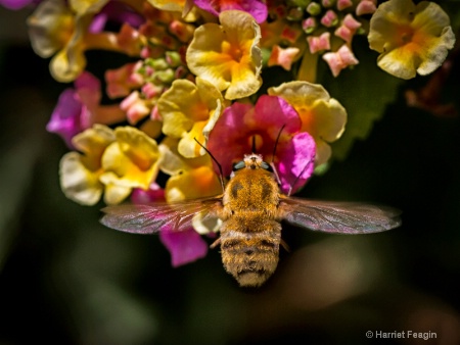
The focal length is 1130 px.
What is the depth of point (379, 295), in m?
0.127
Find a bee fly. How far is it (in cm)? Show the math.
Pixel: (253, 219)
Endpoints: (101, 219), (398, 219)
Size in pixels = 398 − 101 = 297 px
True size ≈ 2.5 cm
Depth = focal length × true size ÷ size in pixels = 1130 × 2.5 ÷ 297 = 9.5 cm
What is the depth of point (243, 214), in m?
0.097
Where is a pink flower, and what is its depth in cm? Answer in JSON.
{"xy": [265, 139], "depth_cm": 10.3}
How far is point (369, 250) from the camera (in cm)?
12.7
